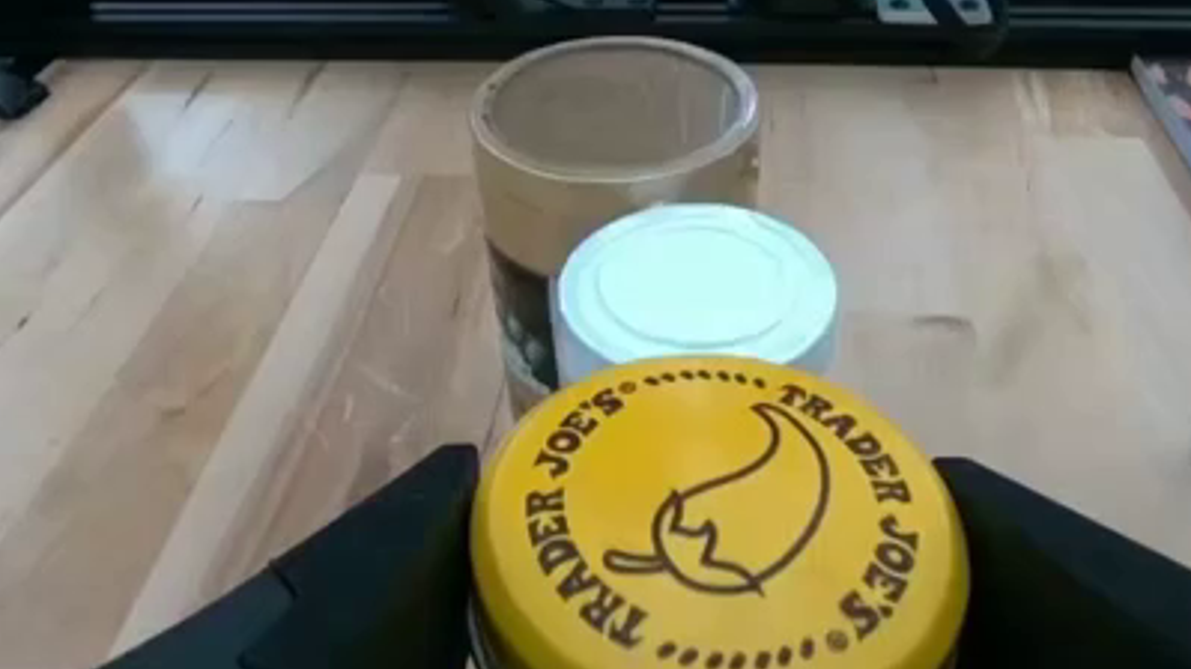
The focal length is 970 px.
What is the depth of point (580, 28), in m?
0.439
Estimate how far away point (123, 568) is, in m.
0.247
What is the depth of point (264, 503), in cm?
26.1
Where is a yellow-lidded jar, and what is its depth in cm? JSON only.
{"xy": [717, 548], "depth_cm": 8.8}
